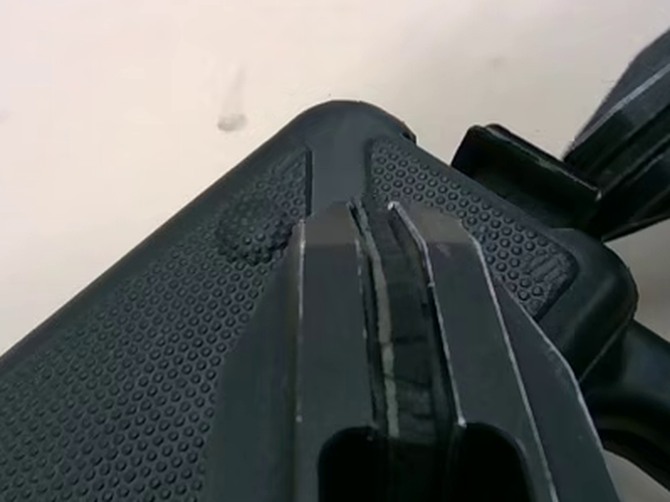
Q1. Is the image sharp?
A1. It is somewhat soft and grainy, but the main shapes are clear.

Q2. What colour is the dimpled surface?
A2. Black or dark grey

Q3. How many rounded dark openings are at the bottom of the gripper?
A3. Two

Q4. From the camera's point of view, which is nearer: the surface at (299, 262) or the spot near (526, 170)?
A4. surface at (299, 262)

